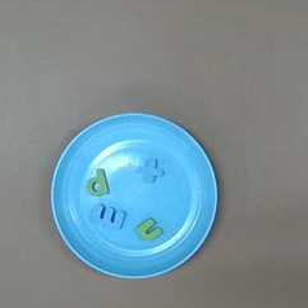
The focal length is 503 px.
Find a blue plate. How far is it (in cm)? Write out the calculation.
Pixel: (186, 189)
Endpoints: (51, 196), (217, 196)
Apparent size = 217 - 51 = 166 px
True size ≈ 20.1 cm
Depth = focal length * true size / apparent size = 503 * 20.1 / 166 = 60.9 cm
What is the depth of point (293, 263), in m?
0.642
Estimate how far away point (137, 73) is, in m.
0.622
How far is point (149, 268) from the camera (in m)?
0.616
